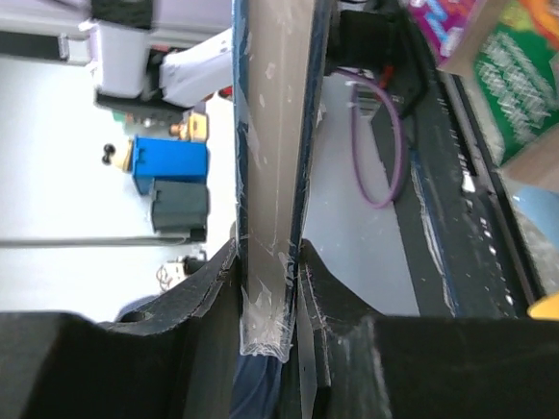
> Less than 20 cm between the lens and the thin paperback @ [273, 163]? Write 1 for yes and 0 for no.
1
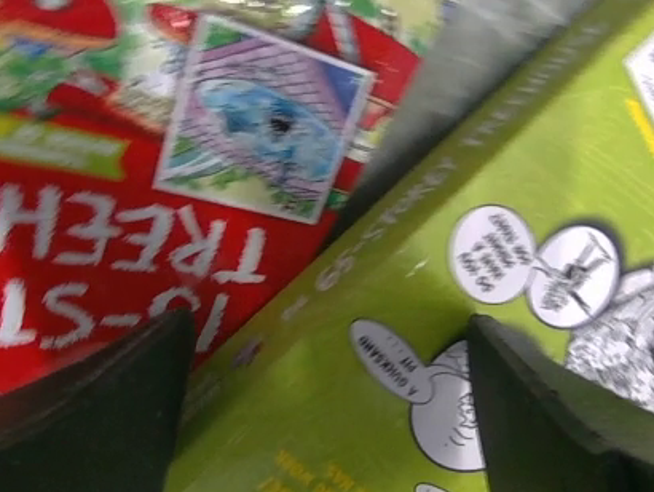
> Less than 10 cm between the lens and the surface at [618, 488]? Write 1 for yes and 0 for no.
1
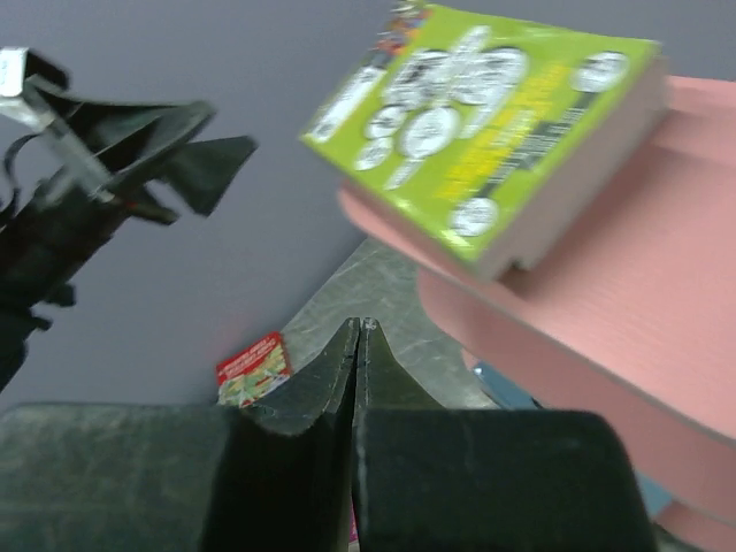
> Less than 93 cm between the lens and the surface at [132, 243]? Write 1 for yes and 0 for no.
1
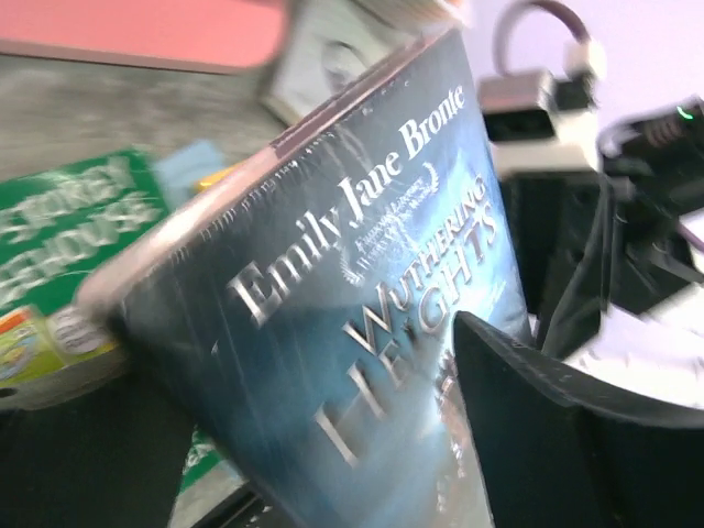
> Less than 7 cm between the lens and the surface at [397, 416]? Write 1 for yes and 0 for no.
0
